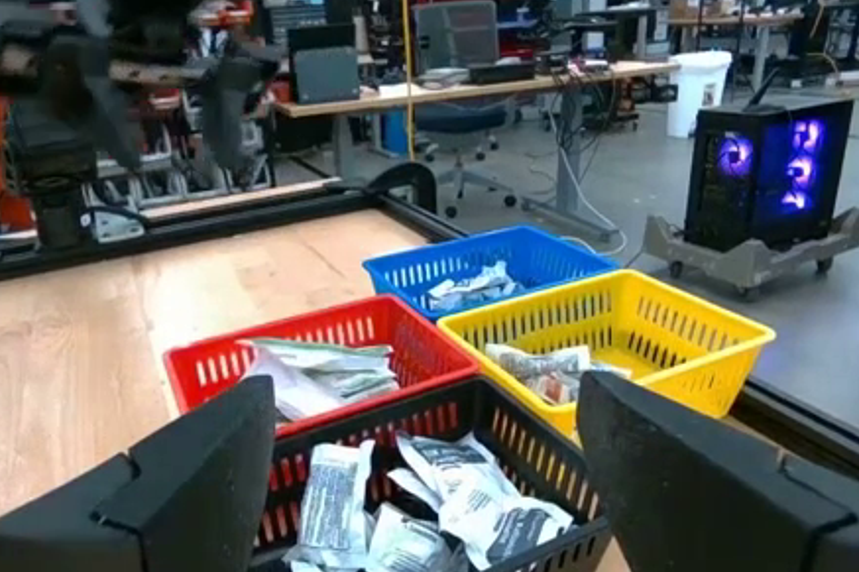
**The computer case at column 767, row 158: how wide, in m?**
Somewhere near 0.576 m.

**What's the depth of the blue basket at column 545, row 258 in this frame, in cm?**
Its depth is about 50.3 cm.

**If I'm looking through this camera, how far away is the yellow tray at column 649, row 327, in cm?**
Somewhere near 41.1 cm.

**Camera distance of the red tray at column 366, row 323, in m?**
It's roughly 0.421 m from the lens.

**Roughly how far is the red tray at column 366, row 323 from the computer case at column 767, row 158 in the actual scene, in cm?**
It comes to 227.5 cm.

